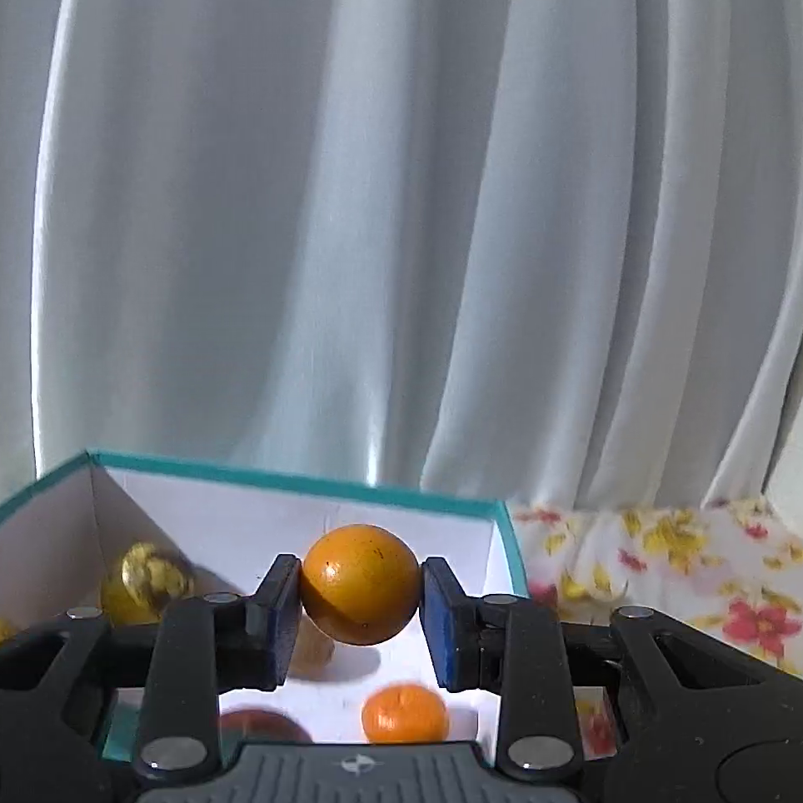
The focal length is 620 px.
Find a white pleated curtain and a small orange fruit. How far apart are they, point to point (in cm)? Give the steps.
White pleated curtain: pixel (308, 195), depth ≈ 44.8 cm
Small orange fruit: pixel (360, 582), depth ≈ 11.9 cm
Difference across the image ≈ 20.6 cm
Depth difference = 44.8 - 11.9 = 32.9 cm
Straight-line distance = √(difference across the image² + depth difference²) = √(20.6² + 32.9²) = 38.8 cm
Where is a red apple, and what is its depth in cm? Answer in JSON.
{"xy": [266, 724], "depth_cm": 25.5}
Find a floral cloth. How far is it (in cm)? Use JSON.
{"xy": [725, 595], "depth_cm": 43.0}
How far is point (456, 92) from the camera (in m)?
0.42
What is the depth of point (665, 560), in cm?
48.5
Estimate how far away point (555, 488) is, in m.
0.55
